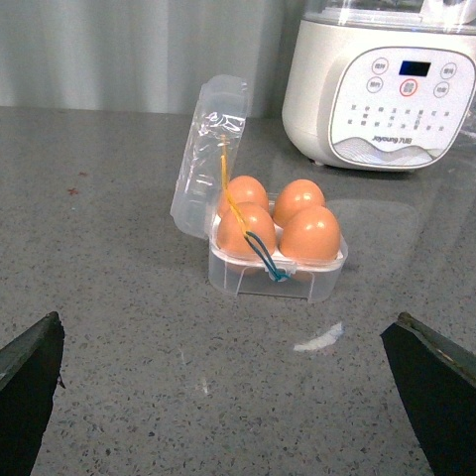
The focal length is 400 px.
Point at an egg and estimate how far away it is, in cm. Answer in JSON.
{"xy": [311, 235], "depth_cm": 26.4}
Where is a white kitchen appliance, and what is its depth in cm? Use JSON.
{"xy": [384, 76], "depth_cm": 41.4}
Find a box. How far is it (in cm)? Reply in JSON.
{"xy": [221, 111], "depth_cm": 22.5}
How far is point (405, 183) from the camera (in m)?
0.49
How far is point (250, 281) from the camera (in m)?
0.28
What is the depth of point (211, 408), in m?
0.21
